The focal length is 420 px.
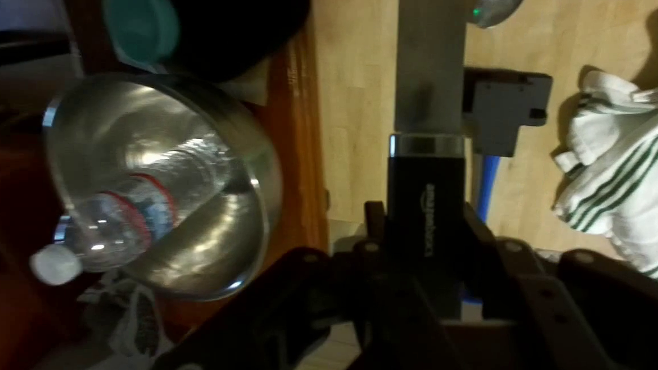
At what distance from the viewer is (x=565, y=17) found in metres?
0.43

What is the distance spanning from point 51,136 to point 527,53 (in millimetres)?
474

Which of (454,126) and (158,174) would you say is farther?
(158,174)

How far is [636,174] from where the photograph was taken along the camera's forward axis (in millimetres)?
431

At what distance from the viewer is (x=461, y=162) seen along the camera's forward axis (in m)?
0.15

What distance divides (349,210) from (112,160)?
0.33 metres

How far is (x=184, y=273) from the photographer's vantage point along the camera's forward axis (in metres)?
0.39

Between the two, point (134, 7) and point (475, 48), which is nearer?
point (134, 7)

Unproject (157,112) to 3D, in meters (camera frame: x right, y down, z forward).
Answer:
(-0.157, -0.067, 0.386)

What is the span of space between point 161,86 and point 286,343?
9.83 inches

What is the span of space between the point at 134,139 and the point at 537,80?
41.5 centimetres

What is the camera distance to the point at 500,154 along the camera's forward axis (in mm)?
471

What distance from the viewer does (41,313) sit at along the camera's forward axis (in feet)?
5.27

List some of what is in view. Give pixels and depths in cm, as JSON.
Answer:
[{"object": "handle", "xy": [425, 190], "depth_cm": 14.6}]

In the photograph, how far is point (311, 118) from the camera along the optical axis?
1.373ft

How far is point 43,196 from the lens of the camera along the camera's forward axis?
145.9cm

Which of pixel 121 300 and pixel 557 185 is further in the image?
pixel 121 300

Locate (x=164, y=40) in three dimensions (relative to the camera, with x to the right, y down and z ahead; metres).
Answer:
(-0.142, -0.125, 0.364)
